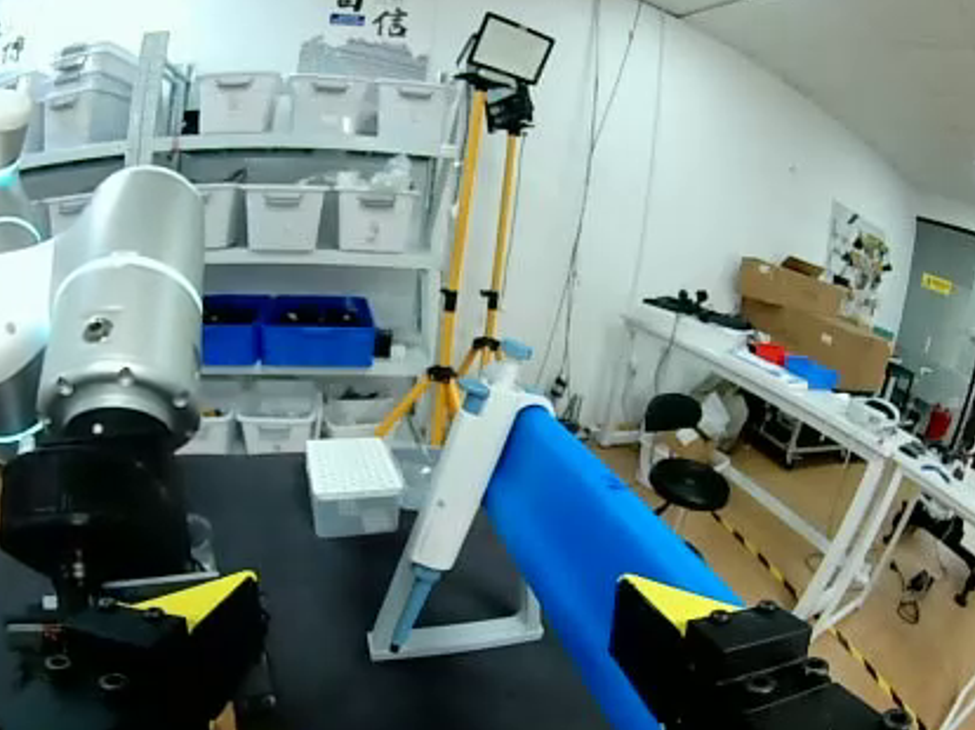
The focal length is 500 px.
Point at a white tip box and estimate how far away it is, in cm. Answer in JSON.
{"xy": [356, 483], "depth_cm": 55.9}
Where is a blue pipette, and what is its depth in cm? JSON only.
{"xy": [469, 474], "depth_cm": 28.0}
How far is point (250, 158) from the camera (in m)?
1.840
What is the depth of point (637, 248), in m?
2.564
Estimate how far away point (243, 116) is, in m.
1.410
